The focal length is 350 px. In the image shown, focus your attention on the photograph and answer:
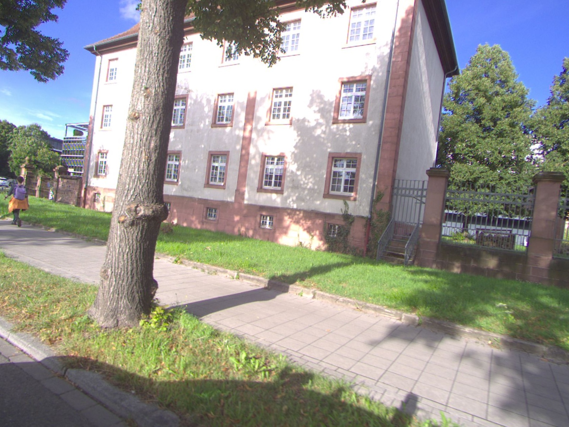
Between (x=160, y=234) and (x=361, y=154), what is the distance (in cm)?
1273

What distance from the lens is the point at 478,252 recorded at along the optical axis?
12726 millimetres

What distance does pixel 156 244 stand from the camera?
152 inches

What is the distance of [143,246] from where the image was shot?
3.63 metres

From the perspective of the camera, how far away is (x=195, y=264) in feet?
25.7

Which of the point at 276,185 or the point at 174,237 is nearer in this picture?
the point at 174,237

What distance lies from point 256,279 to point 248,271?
41 centimetres

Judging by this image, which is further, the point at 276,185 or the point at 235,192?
the point at 276,185

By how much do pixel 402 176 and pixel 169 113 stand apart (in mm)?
14001

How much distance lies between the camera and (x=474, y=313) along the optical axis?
5623 millimetres

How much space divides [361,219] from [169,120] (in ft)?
40.3

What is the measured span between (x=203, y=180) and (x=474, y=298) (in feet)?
52.9

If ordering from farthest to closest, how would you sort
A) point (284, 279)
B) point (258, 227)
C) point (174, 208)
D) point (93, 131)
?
point (93, 131)
point (174, 208)
point (258, 227)
point (284, 279)

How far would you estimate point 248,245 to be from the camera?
12378 mm

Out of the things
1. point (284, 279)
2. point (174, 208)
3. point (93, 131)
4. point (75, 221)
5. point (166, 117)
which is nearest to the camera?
point (166, 117)

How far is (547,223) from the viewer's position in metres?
11.8

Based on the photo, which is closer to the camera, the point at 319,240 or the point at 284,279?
the point at 284,279

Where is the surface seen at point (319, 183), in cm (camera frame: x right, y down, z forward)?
(163, -132, 1632)

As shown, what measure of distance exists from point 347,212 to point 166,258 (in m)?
9.13

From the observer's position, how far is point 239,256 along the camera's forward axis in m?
9.40

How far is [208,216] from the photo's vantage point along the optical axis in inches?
783

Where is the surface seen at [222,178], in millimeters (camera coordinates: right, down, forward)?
(-3485, -1879, 19591)

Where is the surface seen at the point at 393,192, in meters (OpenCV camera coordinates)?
(4.55, -0.83, 14.75)
